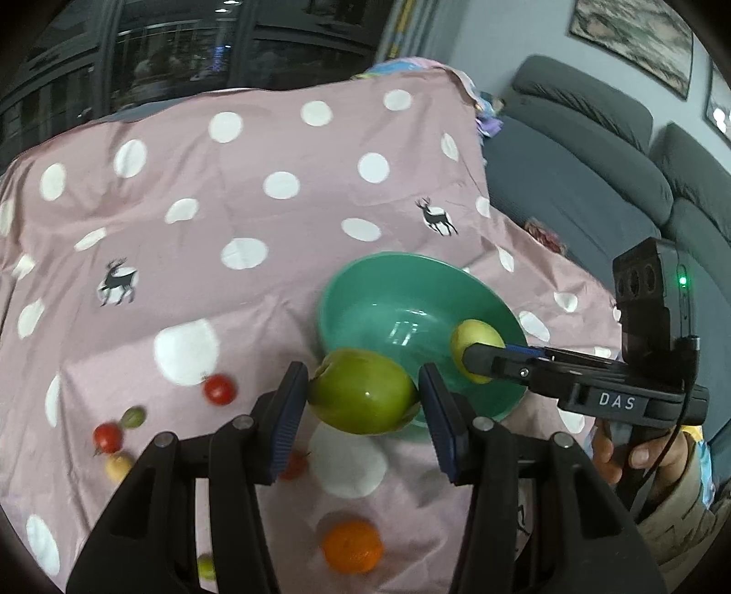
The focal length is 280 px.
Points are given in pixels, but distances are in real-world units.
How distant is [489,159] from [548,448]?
2.689 ft

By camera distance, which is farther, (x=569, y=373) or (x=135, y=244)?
(x=135, y=244)

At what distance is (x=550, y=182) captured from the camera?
0.606 meters

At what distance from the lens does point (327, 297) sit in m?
0.238

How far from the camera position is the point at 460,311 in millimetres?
332

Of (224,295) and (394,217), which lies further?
(394,217)

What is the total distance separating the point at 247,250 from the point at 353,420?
0.339 m

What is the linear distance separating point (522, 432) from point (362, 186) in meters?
0.526

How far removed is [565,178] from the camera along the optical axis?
594 mm

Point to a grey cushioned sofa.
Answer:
(594, 151)

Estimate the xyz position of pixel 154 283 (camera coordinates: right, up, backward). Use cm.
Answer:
(-28.1, 2.1, -29.2)

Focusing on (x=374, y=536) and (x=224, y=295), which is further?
(x=224, y=295)

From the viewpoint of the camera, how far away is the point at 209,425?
8.02 inches

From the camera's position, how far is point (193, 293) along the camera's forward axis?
0.301 meters

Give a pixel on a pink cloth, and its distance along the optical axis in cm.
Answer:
[256,151], 47.1 cm

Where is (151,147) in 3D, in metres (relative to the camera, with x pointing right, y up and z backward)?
(-0.398, 0.280, -0.346)

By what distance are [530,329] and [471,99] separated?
0.574 metres

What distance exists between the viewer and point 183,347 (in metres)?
0.229

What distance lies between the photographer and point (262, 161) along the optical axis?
48.1 cm

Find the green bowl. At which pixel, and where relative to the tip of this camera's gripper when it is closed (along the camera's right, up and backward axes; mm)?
(402, 293), offset (44, 42, -208)
